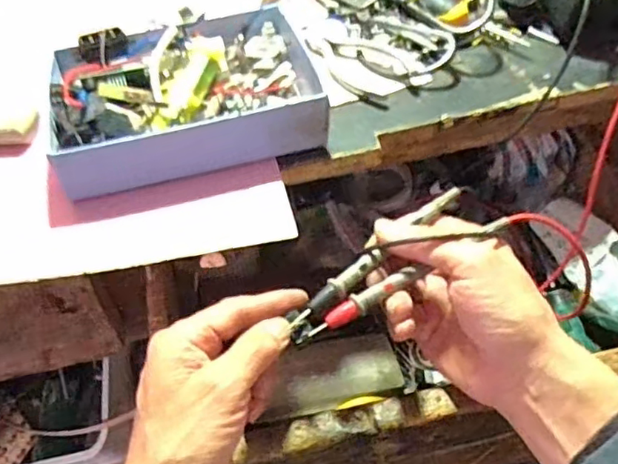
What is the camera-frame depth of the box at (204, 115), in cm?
41.9
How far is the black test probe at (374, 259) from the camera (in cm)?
36.4
